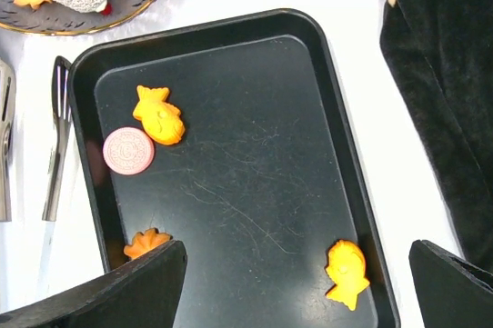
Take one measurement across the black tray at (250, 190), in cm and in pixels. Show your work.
Real size: about 23.9 cm
Edges: (99, 243), (361, 175)
Size in pixels = sqrt((361 - 99)^2 + (243 - 175)^2) = 271 px
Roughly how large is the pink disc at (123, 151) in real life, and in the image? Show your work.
Real size: about 4.6 cm
Edges: (103, 151), (153, 151)
Size in pixels = 153 - 103 = 50 px
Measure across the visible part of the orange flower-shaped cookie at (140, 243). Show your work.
Real size: about 3.6 cm
Edges: (124, 253), (159, 232)
Size in pixels = sqrt((159 - 124)^2 + (253 - 232)^2) = 41 px
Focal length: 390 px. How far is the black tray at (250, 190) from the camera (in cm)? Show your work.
Distance from the camera = focal length * real size / size in pixels = 390 * 23.9 / 271 = 34.4 cm
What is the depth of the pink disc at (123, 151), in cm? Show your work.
Distance from the camera = focal length * real size / size in pixels = 390 * 4.6 / 50 = 35.9 cm
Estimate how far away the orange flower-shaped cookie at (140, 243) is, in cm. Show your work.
Distance from the camera = focal length * real size / size in pixels = 390 * 3.6 / 41 = 34.2 cm
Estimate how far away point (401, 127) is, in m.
0.39
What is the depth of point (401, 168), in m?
0.39
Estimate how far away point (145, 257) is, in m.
0.12
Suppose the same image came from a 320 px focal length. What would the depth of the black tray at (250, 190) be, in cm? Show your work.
Distance from the camera = focal length * real size / size in pixels = 320 * 23.9 / 271 = 28.2 cm
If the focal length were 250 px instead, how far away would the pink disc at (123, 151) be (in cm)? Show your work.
Distance from the camera = focal length * real size / size in pixels = 250 * 4.6 / 50 = 23.0 cm
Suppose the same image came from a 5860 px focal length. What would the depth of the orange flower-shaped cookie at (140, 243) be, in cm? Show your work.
Distance from the camera = focal length * real size / size in pixels = 5860 * 3.6 / 41 = 514.5 cm
